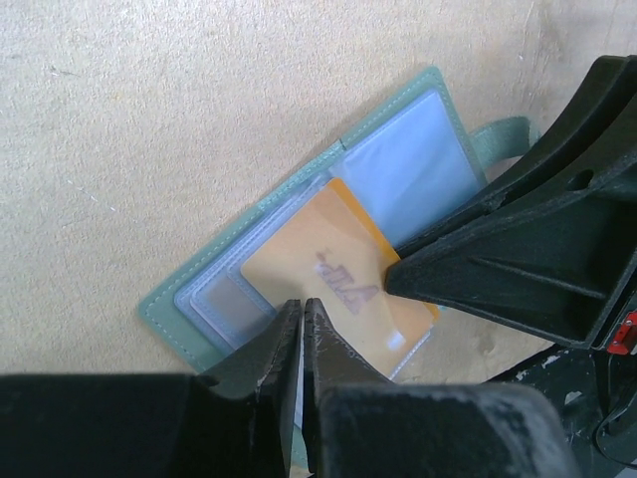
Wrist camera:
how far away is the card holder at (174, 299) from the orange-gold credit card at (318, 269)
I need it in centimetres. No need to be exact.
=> about 6 cm
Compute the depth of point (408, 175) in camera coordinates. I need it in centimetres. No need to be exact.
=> about 18 cm
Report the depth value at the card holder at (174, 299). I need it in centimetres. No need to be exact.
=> about 14 cm
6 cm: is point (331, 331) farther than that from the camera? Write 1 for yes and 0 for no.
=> 1
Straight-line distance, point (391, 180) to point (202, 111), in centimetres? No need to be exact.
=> about 8 cm
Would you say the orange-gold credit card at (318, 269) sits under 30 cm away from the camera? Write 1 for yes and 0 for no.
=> 1
